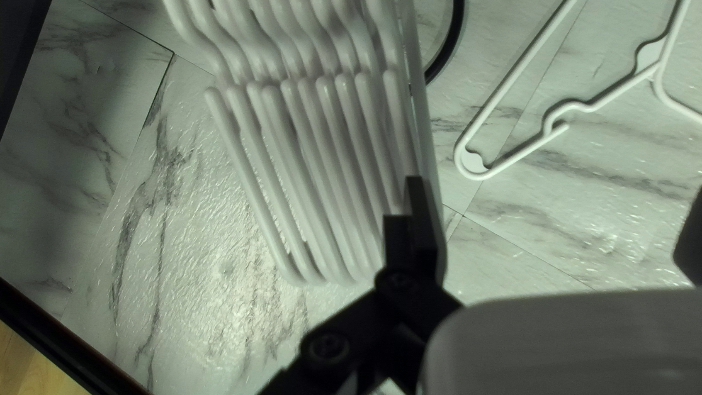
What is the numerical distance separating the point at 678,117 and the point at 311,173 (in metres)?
0.29

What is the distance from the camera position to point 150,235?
451mm

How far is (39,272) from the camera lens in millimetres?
494

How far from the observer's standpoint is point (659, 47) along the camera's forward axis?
312 millimetres

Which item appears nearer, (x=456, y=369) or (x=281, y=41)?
(x=456, y=369)

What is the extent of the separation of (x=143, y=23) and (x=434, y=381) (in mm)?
468

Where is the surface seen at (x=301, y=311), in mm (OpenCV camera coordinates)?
(-44, 101, 406)

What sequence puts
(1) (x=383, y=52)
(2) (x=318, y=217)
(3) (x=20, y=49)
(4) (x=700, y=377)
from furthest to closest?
(3) (x=20, y=49), (2) (x=318, y=217), (1) (x=383, y=52), (4) (x=700, y=377)

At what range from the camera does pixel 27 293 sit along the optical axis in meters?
0.50

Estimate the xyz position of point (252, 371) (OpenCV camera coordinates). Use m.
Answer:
(-0.090, 0.161, 0.423)

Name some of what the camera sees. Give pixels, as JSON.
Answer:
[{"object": "bunched hangers", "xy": [326, 166]}, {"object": "loose hanger", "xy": [508, 84]}]

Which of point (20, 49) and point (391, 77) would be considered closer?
point (391, 77)

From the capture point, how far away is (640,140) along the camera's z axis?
321 millimetres

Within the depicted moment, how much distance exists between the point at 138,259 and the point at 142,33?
0.22 m

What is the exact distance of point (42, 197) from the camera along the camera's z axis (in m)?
0.49

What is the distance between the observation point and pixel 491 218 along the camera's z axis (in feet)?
1.16

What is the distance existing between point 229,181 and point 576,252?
298mm

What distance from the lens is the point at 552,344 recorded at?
7.3 centimetres
